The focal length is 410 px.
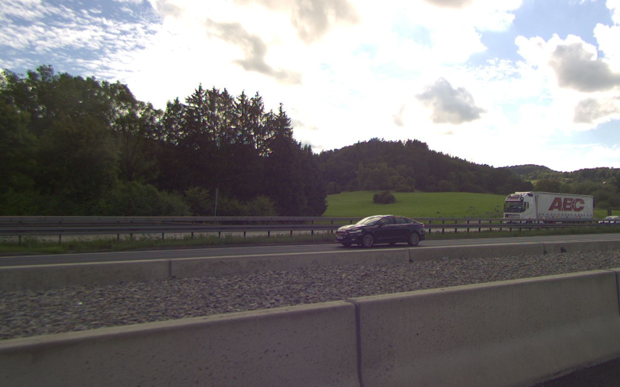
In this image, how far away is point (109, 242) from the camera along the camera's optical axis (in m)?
18.3

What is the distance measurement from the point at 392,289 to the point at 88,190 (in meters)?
33.8

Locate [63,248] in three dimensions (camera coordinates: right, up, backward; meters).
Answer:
(-9.71, -2.11, -16.57)

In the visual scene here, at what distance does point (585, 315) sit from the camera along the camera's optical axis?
4093mm

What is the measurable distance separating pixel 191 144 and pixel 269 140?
11.9 m

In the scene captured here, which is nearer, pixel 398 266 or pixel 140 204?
pixel 398 266

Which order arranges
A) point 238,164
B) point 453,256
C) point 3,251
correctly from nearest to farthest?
point 453,256
point 3,251
point 238,164

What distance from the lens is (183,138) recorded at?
62.5 meters

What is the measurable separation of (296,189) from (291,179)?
230 cm

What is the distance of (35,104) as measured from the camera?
45.0 m

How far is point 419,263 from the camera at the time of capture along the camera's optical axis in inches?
222

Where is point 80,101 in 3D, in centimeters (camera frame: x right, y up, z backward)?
(-2739, 1060, -5072)

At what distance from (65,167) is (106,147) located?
3.34 metres

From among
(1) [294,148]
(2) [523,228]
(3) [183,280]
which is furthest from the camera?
(1) [294,148]

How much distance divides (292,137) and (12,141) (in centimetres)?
4974

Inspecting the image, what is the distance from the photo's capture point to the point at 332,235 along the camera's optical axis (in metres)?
22.8

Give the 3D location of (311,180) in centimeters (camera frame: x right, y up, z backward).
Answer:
(38, 229, -7775)

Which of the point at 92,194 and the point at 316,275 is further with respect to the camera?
the point at 92,194

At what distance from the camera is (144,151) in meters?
62.9

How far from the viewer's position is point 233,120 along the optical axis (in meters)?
63.0

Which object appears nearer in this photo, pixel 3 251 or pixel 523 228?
pixel 3 251

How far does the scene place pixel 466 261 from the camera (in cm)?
578

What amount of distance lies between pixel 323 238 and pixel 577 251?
1530 cm
